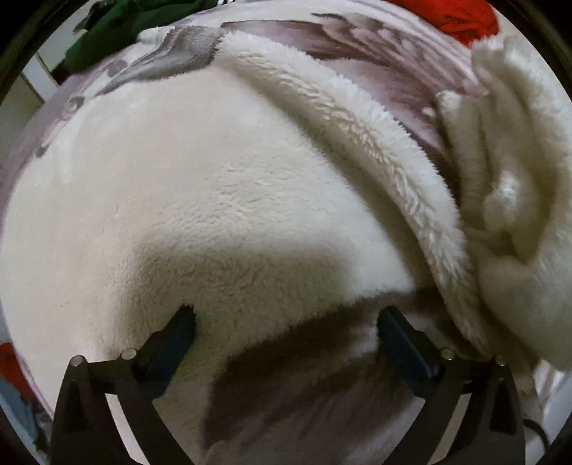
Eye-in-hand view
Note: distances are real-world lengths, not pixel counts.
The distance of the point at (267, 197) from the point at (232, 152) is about 37 millimeters.
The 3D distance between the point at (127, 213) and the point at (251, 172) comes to 82 millimeters.
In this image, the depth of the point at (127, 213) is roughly 107 millimeters.
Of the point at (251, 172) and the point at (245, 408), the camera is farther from the point at (251, 172).
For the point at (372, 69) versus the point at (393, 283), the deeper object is the point at (372, 69).
